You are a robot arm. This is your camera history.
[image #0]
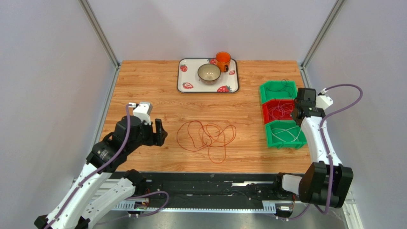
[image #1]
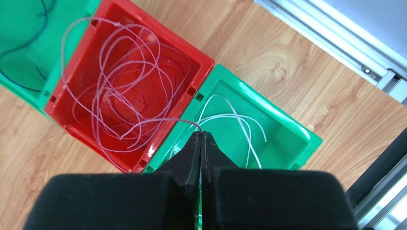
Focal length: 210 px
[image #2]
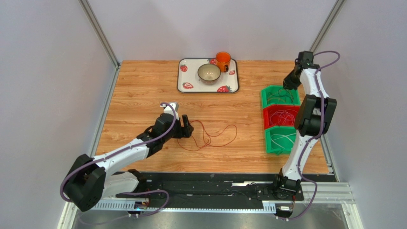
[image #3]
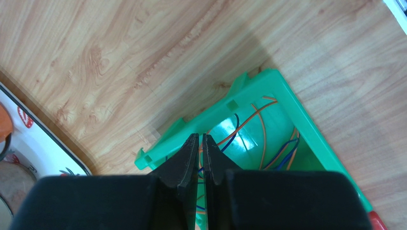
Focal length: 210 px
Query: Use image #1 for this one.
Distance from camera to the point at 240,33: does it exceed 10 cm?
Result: yes
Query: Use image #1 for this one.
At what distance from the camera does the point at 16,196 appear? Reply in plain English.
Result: Close to 32.4 cm.
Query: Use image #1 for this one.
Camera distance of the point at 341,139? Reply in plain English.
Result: 26.1 cm, roughly.
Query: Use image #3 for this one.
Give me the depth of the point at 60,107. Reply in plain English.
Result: That's 29.0 cm.
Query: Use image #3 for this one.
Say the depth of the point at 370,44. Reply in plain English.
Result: Maybe 16.7 cm.
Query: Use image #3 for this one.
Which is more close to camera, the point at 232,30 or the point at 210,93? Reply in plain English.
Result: Going with the point at 232,30.
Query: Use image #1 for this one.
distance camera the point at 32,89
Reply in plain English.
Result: Maybe 25.4 cm.
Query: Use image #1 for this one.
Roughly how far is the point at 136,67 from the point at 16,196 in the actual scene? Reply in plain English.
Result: It's about 28.9 cm.
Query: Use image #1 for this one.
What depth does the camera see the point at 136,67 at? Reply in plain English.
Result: Maybe 27.0 cm.
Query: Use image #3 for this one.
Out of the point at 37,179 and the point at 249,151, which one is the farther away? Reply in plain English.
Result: The point at 37,179 is the more distant one.
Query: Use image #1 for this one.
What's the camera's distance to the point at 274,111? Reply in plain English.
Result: Roughly 18.4 cm.
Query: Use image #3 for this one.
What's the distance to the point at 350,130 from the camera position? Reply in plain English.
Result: Looks like 19.7 cm.
